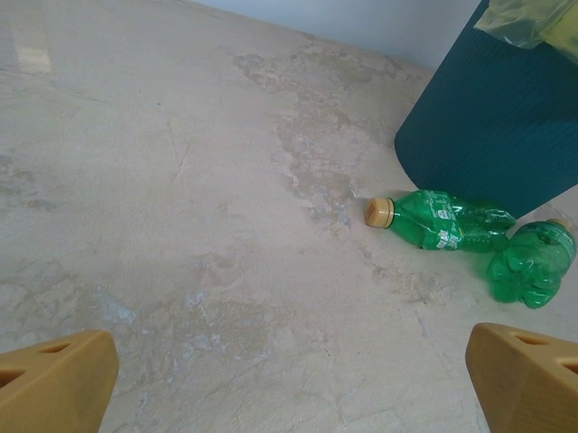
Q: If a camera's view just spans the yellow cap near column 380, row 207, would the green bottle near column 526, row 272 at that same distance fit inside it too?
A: no
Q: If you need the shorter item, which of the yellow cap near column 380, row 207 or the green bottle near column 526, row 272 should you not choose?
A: the green bottle
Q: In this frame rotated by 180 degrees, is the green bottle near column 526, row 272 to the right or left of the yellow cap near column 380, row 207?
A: left
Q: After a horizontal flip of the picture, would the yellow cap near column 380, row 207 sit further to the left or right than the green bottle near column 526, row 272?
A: right
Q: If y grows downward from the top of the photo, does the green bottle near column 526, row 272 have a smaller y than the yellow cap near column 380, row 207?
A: no
